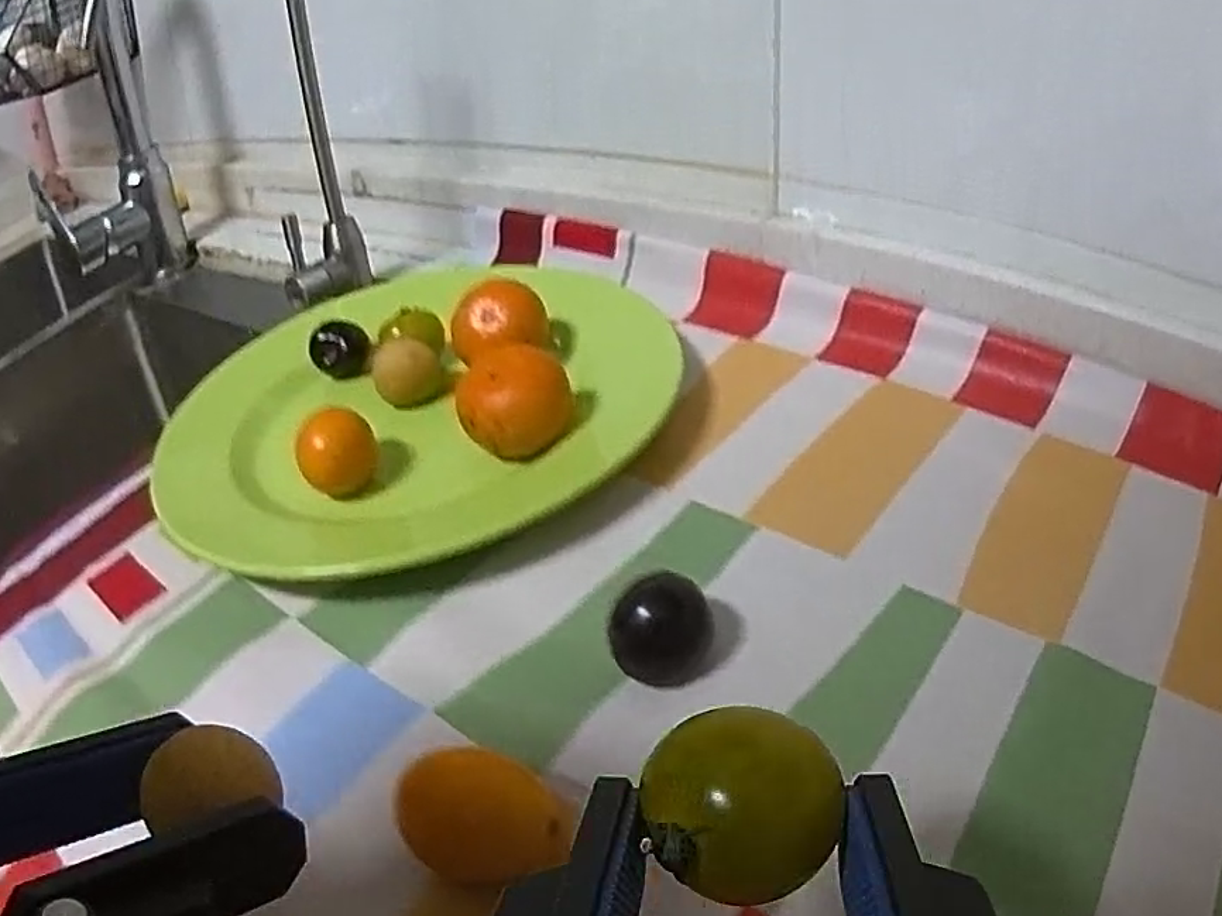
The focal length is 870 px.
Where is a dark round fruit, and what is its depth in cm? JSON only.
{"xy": [661, 620], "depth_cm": 22.4}
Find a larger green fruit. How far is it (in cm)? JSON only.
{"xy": [740, 798], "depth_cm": 10.8}
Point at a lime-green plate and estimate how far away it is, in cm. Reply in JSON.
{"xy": [230, 493], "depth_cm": 28.4}
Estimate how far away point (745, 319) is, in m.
0.386
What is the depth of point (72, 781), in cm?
11.8
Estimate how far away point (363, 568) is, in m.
0.242
